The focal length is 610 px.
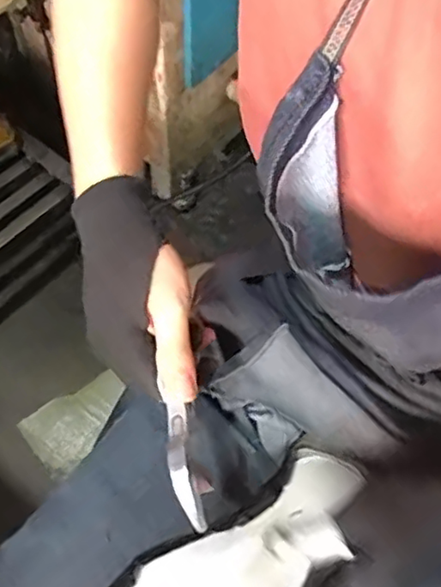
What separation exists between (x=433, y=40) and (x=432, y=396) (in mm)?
266

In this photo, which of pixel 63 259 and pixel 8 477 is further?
pixel 63 259

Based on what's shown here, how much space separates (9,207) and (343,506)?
36.14 inches

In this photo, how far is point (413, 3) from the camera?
0.250 metres

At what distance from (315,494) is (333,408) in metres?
0.064

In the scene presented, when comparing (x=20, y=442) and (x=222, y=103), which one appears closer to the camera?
(x=20, y=442)

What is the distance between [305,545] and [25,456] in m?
0.982

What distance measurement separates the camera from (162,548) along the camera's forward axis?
14.70 inches

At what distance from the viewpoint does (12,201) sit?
3.735 ft

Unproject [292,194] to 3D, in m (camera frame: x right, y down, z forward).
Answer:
(0.036, -0.051, 0.321)

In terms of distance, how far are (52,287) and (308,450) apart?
94.2cm

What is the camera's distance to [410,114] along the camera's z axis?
28.0 centimetres

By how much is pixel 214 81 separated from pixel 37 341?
67.4 centimetres

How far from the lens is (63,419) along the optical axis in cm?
63.9

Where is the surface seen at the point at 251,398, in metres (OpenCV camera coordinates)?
(0.024, 0.081, 0.469)

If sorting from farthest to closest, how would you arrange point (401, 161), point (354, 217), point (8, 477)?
point (8, 477), point (354, 217), point (401, 161)

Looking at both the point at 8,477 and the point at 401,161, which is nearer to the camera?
the point at 401,161

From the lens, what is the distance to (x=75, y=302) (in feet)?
4.255

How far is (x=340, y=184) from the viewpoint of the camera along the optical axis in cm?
32.9

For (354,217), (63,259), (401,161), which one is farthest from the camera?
(63,259)

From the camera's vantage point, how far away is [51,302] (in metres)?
1.289

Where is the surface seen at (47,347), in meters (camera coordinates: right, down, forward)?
(-0.369, 0.115, 1.275)

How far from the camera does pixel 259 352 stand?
478 mm
